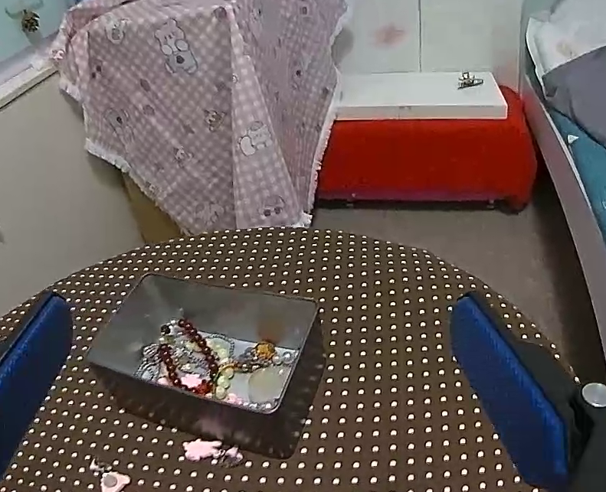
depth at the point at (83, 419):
13.0 inches.
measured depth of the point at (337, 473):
11.3 inches.
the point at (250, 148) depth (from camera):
39.5 inches.
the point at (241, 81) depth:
37.4 inches.
